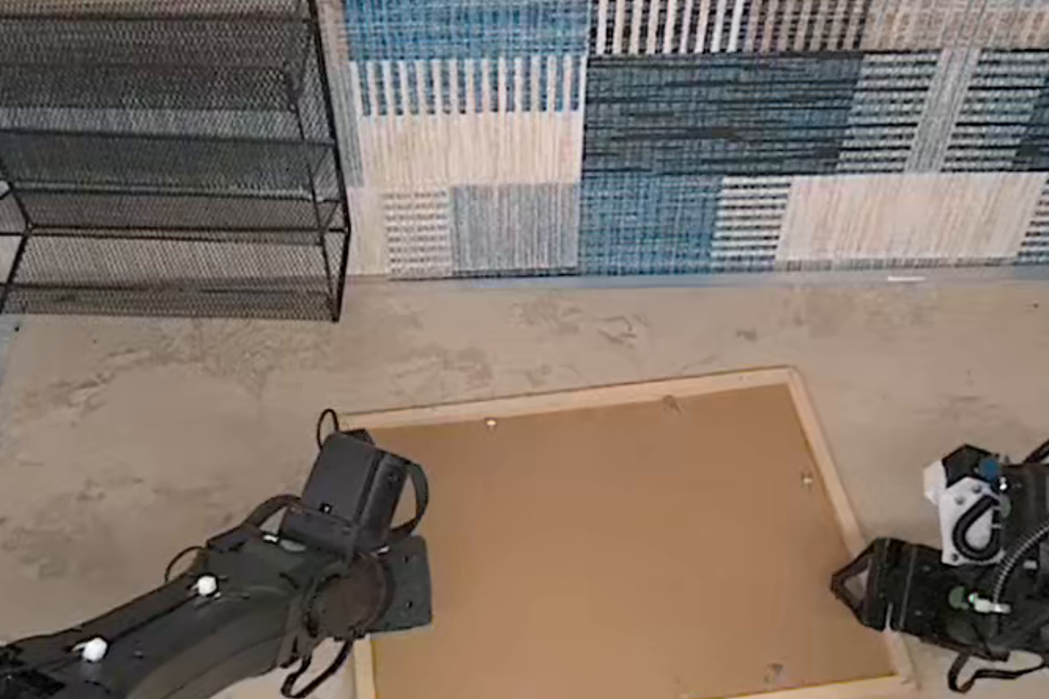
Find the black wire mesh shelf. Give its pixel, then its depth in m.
(93, 137), 1.124 m
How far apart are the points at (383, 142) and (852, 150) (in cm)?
45.7
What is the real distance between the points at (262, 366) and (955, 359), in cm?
68.0
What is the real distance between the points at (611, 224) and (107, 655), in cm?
80.7
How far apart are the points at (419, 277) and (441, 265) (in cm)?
2.7
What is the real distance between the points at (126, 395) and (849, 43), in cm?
75.2
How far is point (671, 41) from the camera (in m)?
1.066
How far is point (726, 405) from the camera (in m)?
1.134
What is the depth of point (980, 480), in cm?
86.9
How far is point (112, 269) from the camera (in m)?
1.241
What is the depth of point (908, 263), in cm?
127.2
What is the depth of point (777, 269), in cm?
127.7
